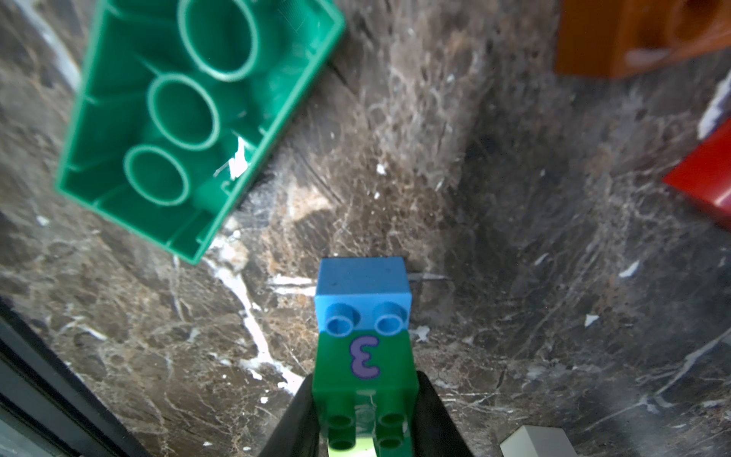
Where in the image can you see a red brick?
(703,186)

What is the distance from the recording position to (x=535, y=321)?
12.0 centimetres

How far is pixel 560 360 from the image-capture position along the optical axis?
13.7 centimetres

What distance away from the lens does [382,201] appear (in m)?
0.086

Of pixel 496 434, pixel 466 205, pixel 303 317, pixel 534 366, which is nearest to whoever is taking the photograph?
pixel 466 205

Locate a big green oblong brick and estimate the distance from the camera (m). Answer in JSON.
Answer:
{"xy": [190, 118], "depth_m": 0.055}

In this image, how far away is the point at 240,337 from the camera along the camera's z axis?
0.120 meters

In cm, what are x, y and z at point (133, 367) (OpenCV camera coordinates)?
(-11.7, 6.3, 13.0)

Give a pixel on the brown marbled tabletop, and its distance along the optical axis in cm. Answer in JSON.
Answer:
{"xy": [514, 257], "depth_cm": 10.0}

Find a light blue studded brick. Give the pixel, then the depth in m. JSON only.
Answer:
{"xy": [362, 282], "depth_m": 0.086}

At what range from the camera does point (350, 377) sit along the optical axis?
7.5cm

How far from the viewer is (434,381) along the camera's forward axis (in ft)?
0.475

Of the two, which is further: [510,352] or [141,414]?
[141,414]

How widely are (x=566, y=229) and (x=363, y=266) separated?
76 millimetres

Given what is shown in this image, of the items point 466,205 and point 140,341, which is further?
point 140,341

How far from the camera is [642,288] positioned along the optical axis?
11.1 cm

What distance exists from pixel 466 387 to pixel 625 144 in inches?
5.16

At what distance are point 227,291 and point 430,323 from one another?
0.089m

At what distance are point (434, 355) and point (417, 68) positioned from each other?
0.120m

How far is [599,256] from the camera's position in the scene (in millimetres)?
101

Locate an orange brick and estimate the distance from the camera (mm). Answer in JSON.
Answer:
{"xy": [617, 40], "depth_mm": 50}

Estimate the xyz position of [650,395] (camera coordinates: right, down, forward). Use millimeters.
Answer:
(180, 94, 160)
